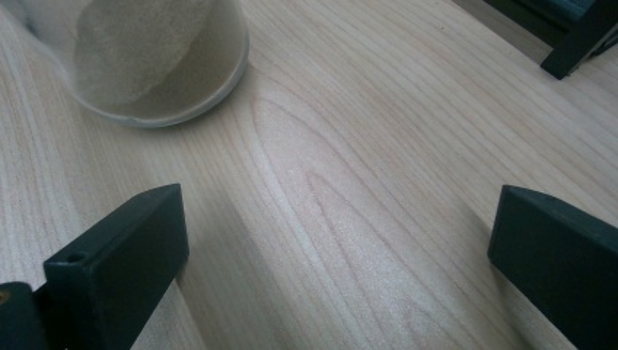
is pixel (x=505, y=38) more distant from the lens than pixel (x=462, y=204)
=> yes
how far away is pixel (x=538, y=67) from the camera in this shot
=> roughly 14.2 centimeters
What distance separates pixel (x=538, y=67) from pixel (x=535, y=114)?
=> roughly 2.7 centimeters
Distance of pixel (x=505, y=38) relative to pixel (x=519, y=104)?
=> roughly 3.9 centimeters
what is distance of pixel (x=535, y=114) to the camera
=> roughly 13.1 centimeters
